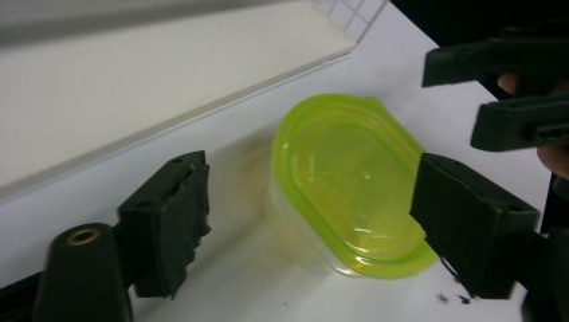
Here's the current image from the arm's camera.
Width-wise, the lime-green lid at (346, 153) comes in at 10 centimeters.
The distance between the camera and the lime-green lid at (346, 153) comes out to 16 centimeters.
